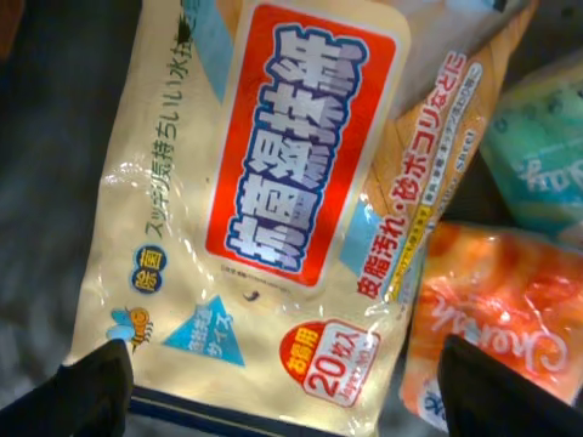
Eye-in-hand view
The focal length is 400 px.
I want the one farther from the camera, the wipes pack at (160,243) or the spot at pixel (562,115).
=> The wipes pack at (160,243) is farther.
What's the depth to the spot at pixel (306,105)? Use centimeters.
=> The spot at pixel (306,105) sits about 12.1 centimeters away.
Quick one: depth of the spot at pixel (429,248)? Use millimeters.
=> About 139 millimeters from the camera.
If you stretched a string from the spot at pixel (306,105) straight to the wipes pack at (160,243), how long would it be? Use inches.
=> Straight line: 2.7 inches.
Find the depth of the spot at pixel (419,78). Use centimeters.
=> Around 11.8 centimeters.
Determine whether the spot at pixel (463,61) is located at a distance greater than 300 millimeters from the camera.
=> No.
